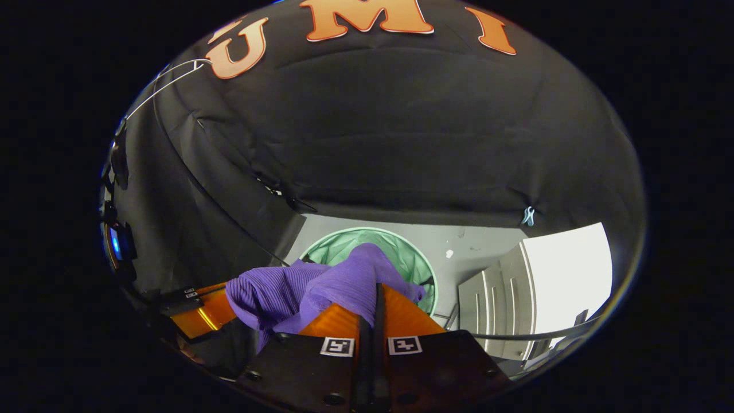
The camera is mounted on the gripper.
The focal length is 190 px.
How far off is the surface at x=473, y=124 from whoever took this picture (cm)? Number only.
51.7
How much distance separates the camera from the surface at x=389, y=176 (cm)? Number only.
79.2
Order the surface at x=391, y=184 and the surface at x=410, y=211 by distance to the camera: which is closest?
surface at x=391, y=184
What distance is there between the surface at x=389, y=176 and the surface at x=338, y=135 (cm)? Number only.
30.6
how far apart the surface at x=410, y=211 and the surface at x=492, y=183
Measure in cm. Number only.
48.8
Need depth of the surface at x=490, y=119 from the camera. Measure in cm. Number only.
48.2
